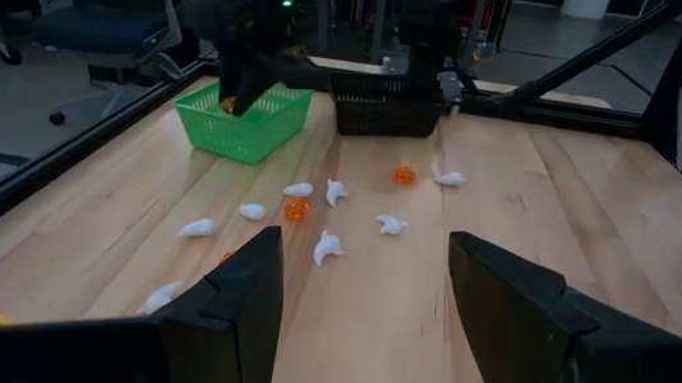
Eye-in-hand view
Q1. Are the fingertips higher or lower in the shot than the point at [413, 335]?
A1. higher

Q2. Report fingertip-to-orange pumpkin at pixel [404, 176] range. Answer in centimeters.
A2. 37.2

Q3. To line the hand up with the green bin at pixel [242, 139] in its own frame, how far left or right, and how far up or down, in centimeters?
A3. left: 12.8, then down: 5.6

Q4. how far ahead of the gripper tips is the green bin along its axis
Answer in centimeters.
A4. 34.3

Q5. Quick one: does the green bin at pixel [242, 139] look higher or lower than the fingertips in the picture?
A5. higher

